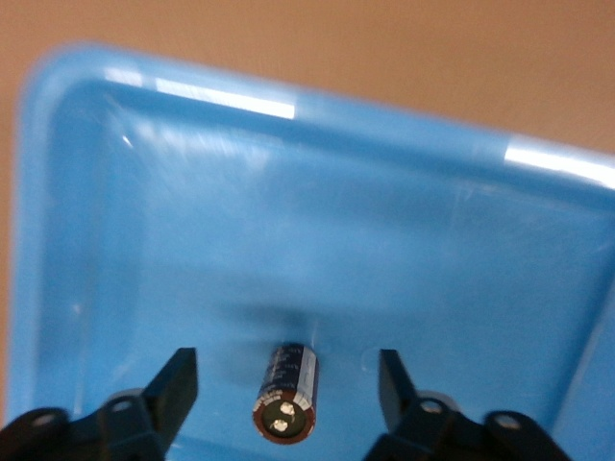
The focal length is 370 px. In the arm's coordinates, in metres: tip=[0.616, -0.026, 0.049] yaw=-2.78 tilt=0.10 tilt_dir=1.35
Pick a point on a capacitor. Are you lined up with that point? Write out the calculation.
Capacitor: at (285, 388)
Spot straight below the gripper: (296, 329)
Offset right in the image ≈ -0.002 m
Offset up in the image ≈ -0.010 m
Image right, in the arm's axes = (cos(yaw), sin(yaw)) = (cos(-2.78), sin(-2.78)) = (-0.935, -0.354)
Image up, in the arm's axes = (-sin(yaw), cos(yaw)) = (0.354, -0.935)
Move = offset right × image right + offset up × image up = -0.002 × (-0.935, -0.354) + (-0.010) × (0.354, -0.935) = (-0.002, 0.010) m
New position = tip + move = (0.616, -0.026) + (-0.002, 0.010) = (0.614, -0.016) m
Distance to move = √((-0.002)² + 0.010²) = 0.010 m
Lined up (within 0.02 m)? 0.010 < 0.02, so yes
